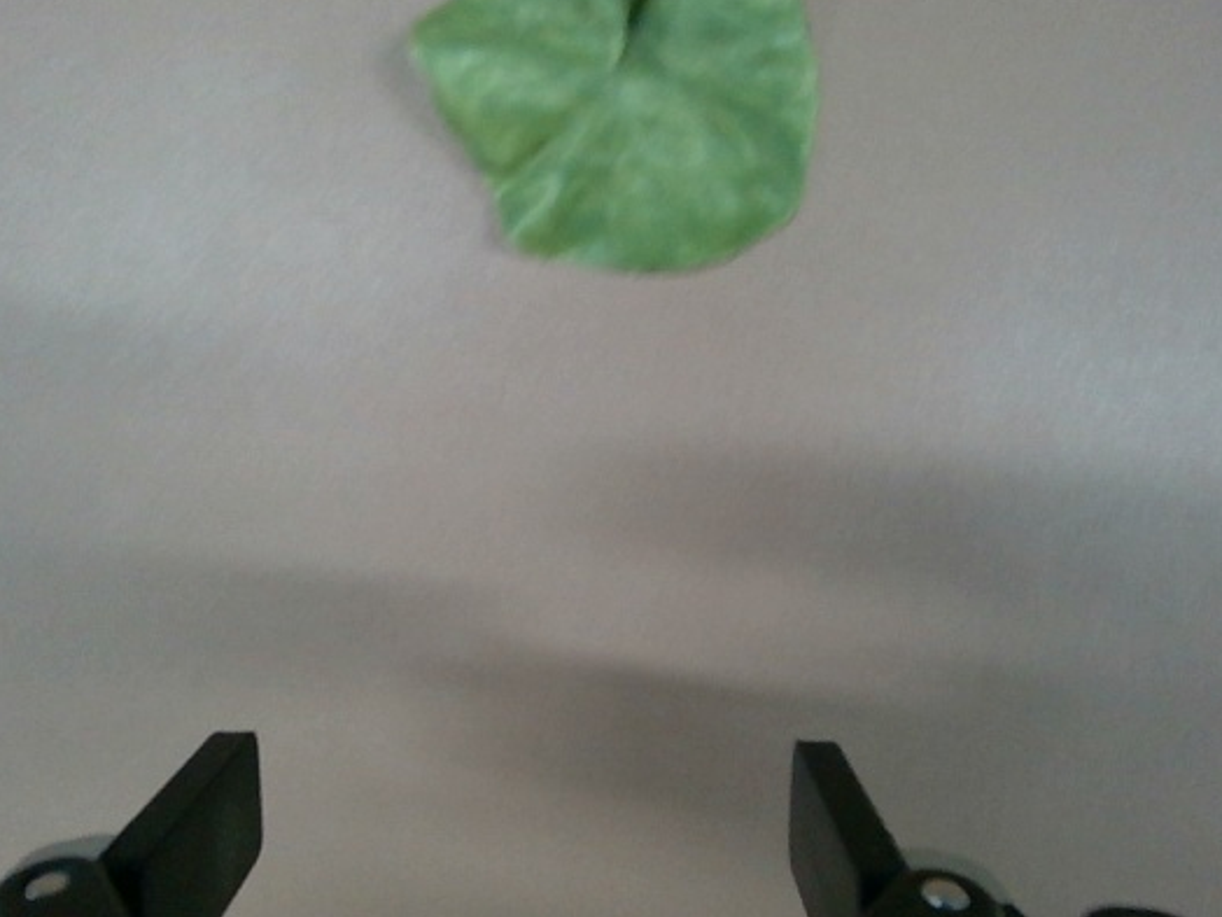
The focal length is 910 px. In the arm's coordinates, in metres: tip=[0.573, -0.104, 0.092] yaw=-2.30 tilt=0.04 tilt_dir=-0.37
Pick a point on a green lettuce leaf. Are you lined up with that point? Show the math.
Green lettuce leaf: at (614, 59)
Spot straight below the gripper: (553, 638)
Error right in the picture ≈ 0.020 m
Error up in the picture ≈ 0.159 m
Picture right, in the arm's axes = (cos(yaw), sin(yaw)) = (cos(-2.30), sin(-2.30)) = (-0.666, -0.746)
Picture up, in the arm's axes = (-sin(yaw), cos(yaw)) = (0.746, -0.666)
Move = error right × picture right + error up × picture up = 0.020 × (-0.666, -0.746) + 0.159 × (0.746, -0.666) = (0.105, -0.121) m
Goal = tip + move = (0.573, -0.104) + (0.105, -0.121) = (0.678, -0.225) m
Length of the move = √(0.105² + (-0.121)²) = 0.160 m
Lined up (within 0.02 m)? 0.160 ≥ 0.02, so no
